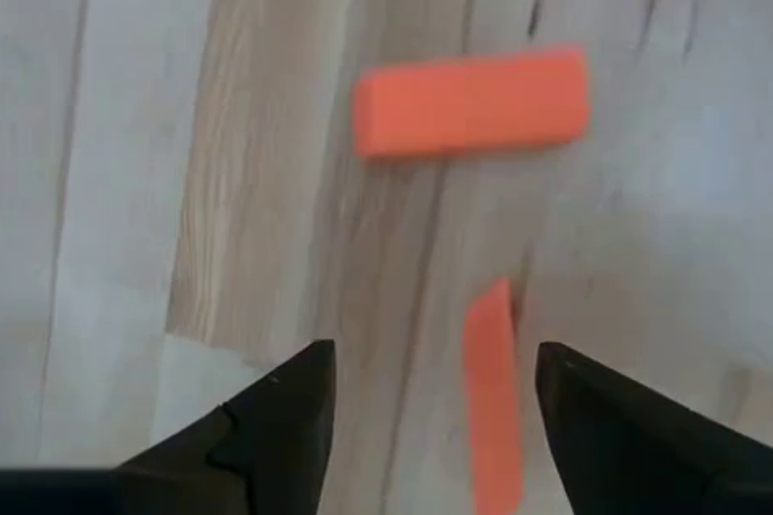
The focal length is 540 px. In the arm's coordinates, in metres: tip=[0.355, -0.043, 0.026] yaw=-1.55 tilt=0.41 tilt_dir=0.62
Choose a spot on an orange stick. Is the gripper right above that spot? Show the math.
Orange stick: pixel (494, 408)
Spot straight below the gripper: (457, 336)
Error right in the image ≈ 0.010 m
Error up in the image ≈ -0.019 m
Image right, in the arm's axes = (cos(yaw), sin(yaw)) = (cos(-1.55), sin(-1.55)) = (0.021, -1.000)
Image up, in the arm's axes = (-sin(yaw), cos(yaw)) = (1.000, 0.021)
Move = error right · image right + error up · image up = 0.010 · (0.021, -1.000) + (-0.019) · (1.000, 0.021) = (-0.019, -0.010) m
New position = tip + move = (0.355, -0.043) + (-0.019, -0.010) = (0.336, -0.053) m
Length of the move = √((-0.019)² + (-0.010)²) = 0.021 m
Lined up (within 0.02 m)? 0.021 ≥ 0.02, so no
